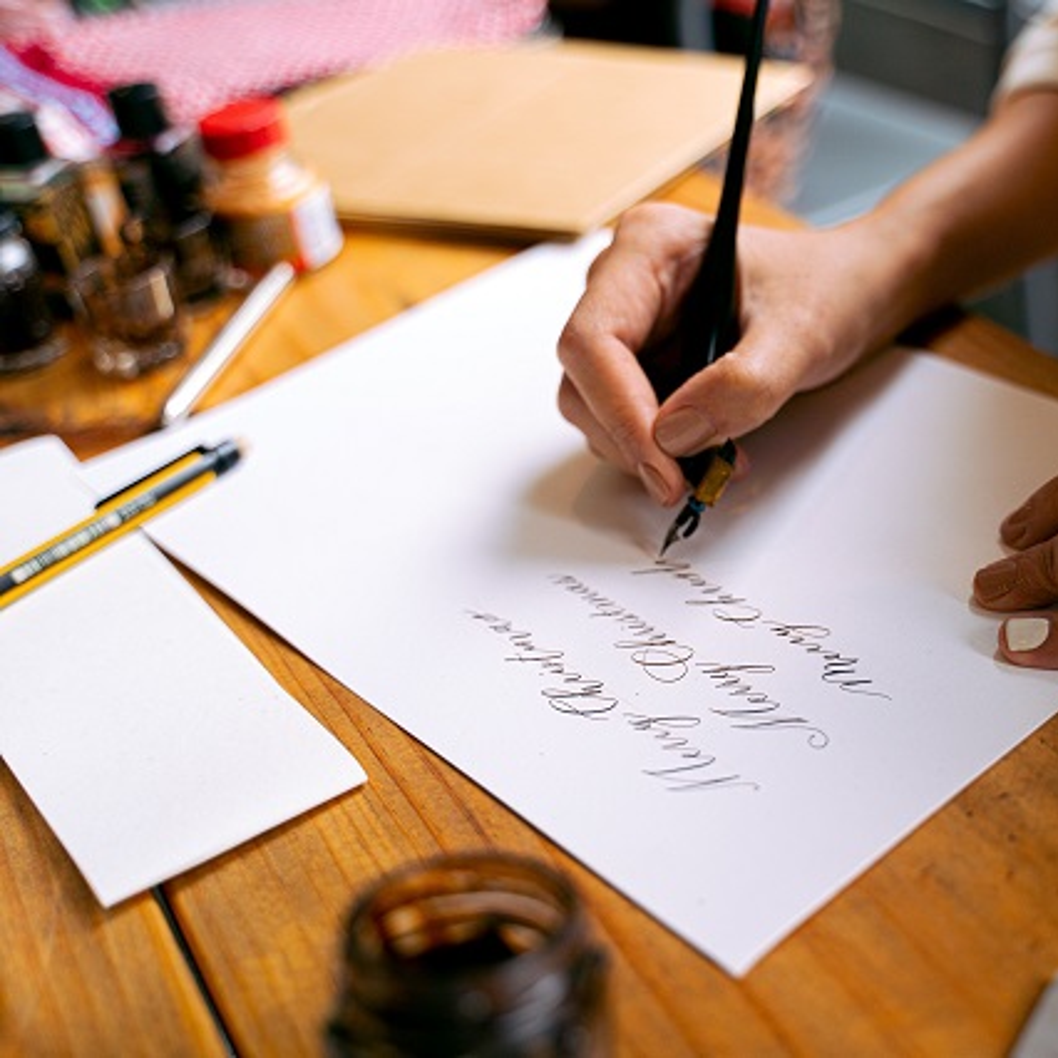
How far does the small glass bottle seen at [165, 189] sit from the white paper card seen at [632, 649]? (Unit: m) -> about 0.242 m
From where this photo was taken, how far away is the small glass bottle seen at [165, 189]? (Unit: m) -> about 0.659 m
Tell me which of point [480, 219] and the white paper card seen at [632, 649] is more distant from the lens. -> point [480, 219]
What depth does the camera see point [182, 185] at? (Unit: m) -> about 0.660 m
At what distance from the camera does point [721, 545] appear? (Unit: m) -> about 0.548 m
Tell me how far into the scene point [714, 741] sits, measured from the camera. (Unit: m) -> about 0.493 m
